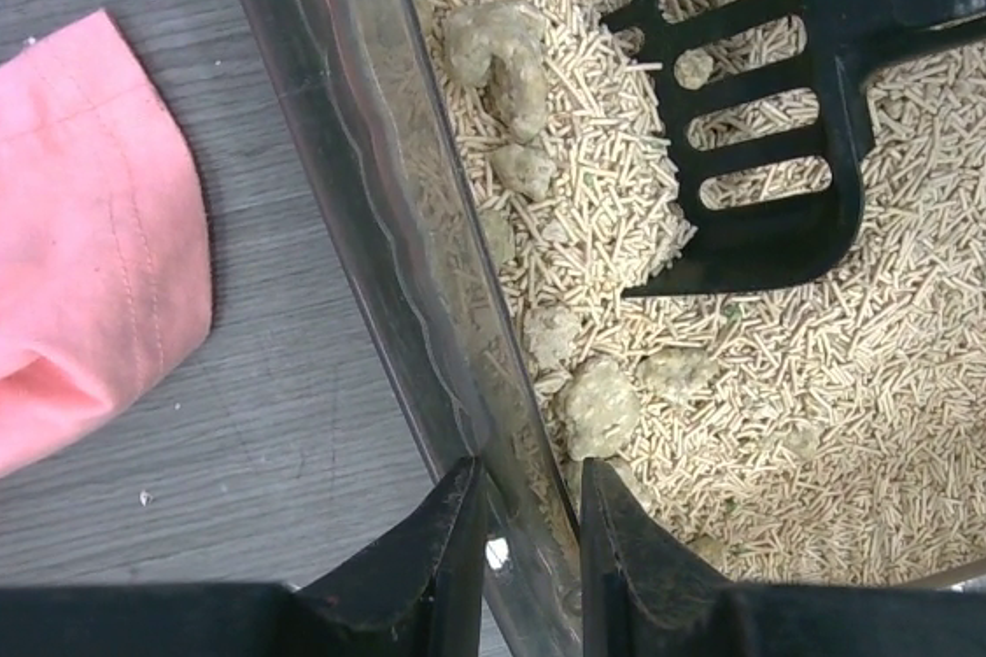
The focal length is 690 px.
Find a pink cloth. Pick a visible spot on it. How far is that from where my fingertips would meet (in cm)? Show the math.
Where the fingertips would meet: at (527, 471), depth ≈ 14.9 cm
Pink cloth: at (91, 219), depth ≈ 18.5 cm
Forward = object depth - fingertip depth = 18.5 - 14.9 = 3.6 cm
Right of the fingertips ≈ -12.0 cm
Down from the fingertips ≈ -6.4 cm
Distance = sqrt(forward^2 + right^2 + down^2) = sqrt(3.6^2 + (-12.0)^2 + (-6.4)^2) = 14.1 cm
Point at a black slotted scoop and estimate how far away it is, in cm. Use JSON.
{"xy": [871, 21], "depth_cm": 12.1}
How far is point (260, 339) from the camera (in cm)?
21.1
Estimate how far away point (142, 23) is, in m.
0.186
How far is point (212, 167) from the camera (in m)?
0.197
